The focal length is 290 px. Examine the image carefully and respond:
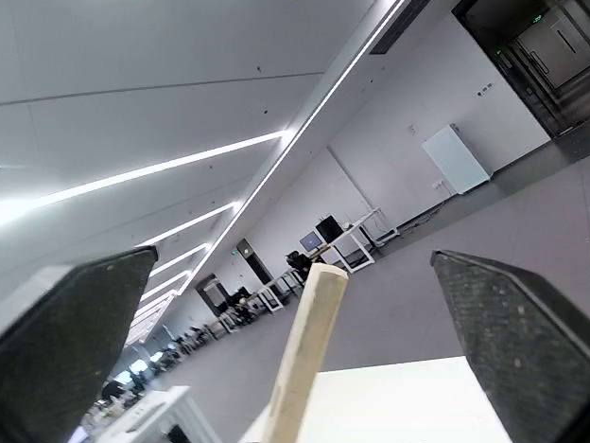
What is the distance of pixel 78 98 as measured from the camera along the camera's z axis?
1.911m

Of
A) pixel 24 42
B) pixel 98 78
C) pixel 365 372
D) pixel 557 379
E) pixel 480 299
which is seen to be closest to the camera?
pixel 557 379

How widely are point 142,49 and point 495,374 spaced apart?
239.8 centimetres

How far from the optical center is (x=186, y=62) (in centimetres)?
219.1

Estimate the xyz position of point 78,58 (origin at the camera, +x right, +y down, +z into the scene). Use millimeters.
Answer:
(-1260, -946, 1710)

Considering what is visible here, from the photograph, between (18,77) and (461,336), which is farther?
(18,77)

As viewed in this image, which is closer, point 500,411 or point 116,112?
point 500,411

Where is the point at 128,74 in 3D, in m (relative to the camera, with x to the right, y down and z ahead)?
(-1.120, -0.985, 1.987)

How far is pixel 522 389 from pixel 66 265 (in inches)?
4.38

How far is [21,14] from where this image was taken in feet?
4.561

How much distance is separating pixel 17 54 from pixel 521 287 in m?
2.252

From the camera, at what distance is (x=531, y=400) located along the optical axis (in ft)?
0.198

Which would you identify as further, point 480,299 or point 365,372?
point 365,372

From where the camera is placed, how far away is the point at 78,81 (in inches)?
71.67

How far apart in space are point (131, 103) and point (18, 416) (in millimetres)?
2602

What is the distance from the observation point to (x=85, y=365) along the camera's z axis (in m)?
0.069

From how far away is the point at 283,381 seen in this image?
0.442ft

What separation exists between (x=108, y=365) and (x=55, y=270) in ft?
0.097

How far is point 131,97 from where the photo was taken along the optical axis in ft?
7.072

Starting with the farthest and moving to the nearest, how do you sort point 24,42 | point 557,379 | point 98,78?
point 98,78 → point 24,42 → point 557,379

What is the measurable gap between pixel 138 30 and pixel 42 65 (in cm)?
57.1

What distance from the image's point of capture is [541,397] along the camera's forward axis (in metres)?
0.058

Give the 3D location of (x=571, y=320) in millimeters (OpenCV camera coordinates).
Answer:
(55, 20, 55)
